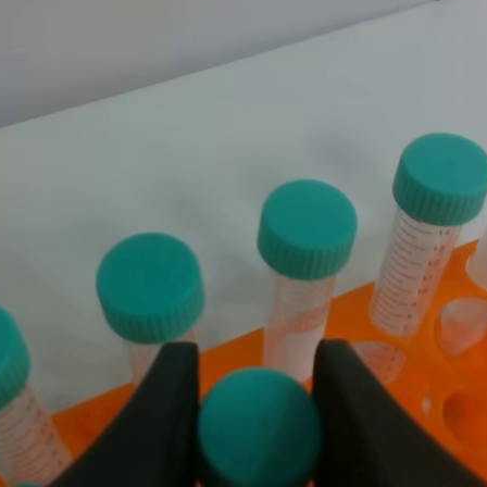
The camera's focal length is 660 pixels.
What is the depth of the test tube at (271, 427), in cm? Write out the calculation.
Actual size ≈ 2.0 cm
Edge pixels: (197, 427), (320, 427)
Apparent size = 320 − 197 = 123 px
Distance = focal length × actual size ÷ apparent size = 660 × 2.0 ÷ 123 = 10.7 cm
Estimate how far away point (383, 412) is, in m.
0.094
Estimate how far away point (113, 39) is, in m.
0.333
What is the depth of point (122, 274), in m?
0.127
